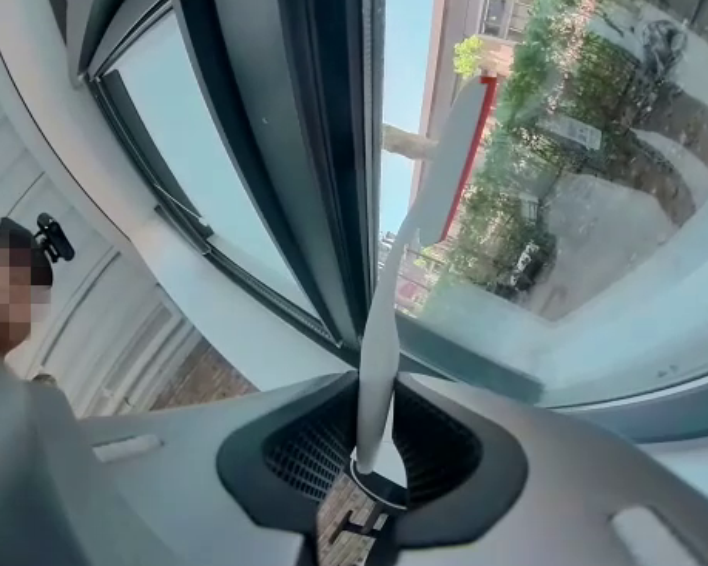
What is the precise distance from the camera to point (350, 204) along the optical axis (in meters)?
0.260

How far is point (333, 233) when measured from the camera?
0.246 m

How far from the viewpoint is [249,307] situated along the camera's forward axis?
913 millimetres

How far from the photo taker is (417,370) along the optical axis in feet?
2.365

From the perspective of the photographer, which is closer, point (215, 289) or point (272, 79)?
point (272, 79)

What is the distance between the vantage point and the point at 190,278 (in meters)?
1.002

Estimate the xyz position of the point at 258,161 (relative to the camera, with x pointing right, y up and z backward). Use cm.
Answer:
(-9.1, 11.0, -19.3)

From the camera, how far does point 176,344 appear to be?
182.5 centimetres

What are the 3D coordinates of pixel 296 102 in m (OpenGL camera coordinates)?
(-0.039, 0.113, -0.123)

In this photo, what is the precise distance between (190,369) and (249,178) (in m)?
2.476

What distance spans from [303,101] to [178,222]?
1011mm

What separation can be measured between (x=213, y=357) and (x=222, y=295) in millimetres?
1462

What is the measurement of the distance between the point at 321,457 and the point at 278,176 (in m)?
0.214

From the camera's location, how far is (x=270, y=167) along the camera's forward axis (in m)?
0.198

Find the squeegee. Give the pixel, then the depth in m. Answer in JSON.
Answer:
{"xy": [381, 338], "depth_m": 0.101}

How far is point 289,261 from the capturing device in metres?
0.330

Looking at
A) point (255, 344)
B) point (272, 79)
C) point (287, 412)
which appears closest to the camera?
point (287, 412)

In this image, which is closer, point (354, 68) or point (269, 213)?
point (354, 68)
